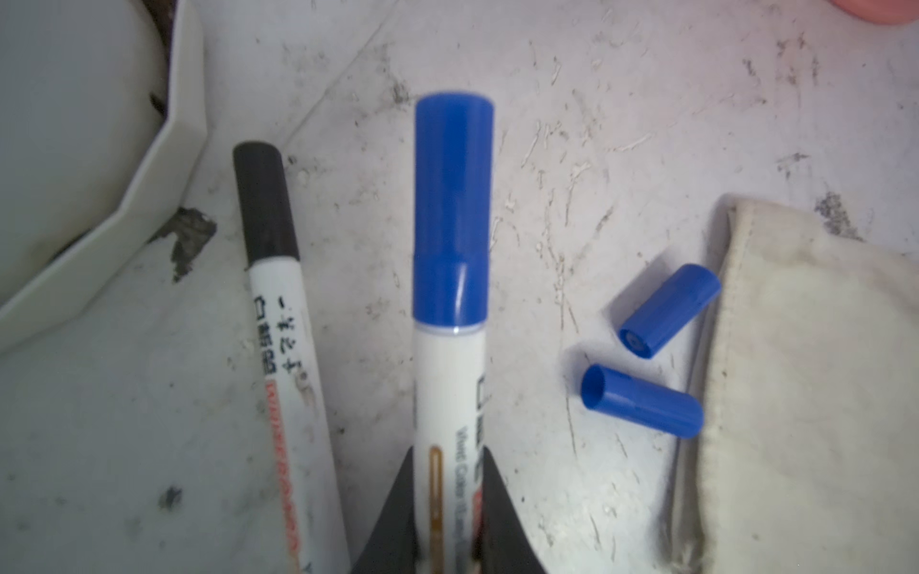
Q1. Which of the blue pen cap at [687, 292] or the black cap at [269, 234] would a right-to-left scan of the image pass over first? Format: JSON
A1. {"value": "the blue pen cap"}

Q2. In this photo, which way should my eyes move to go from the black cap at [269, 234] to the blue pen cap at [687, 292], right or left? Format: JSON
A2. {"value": "right"}

